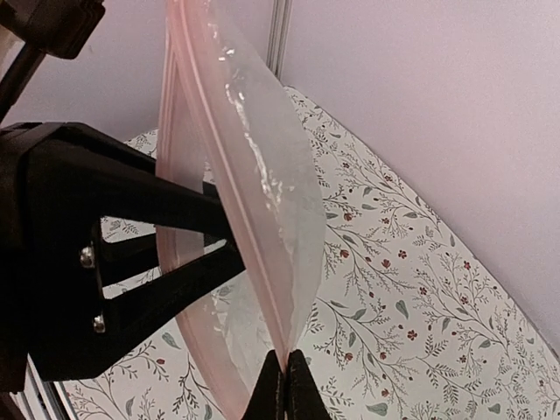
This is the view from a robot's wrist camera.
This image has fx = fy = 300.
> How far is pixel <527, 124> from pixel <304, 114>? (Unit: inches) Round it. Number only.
19
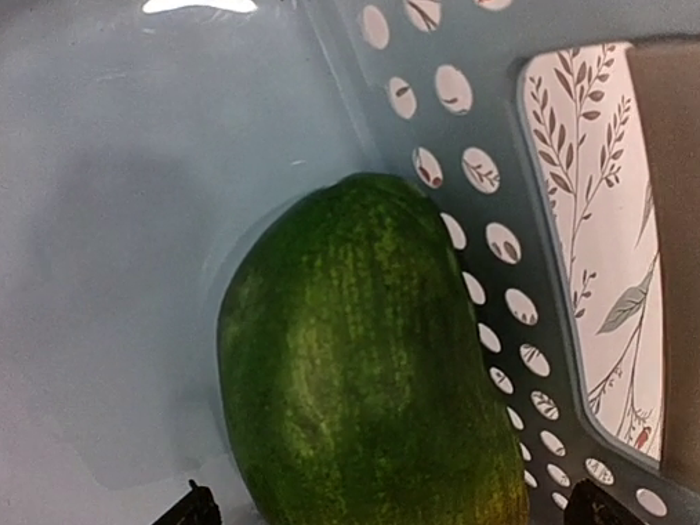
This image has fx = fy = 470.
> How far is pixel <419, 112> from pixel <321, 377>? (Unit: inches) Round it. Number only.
2
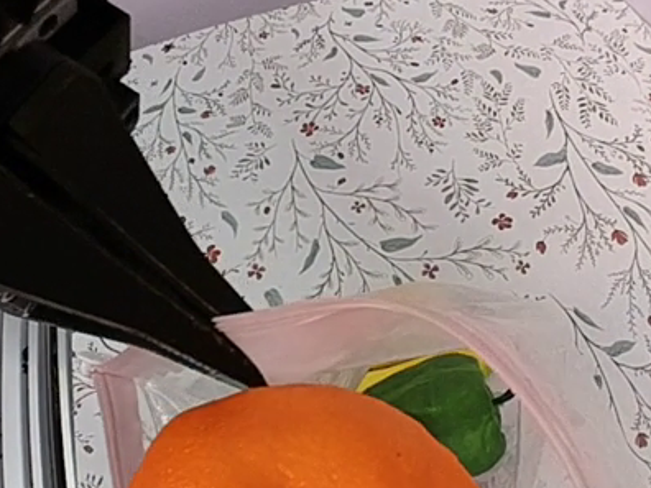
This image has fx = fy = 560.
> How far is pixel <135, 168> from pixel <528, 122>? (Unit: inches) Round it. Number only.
19
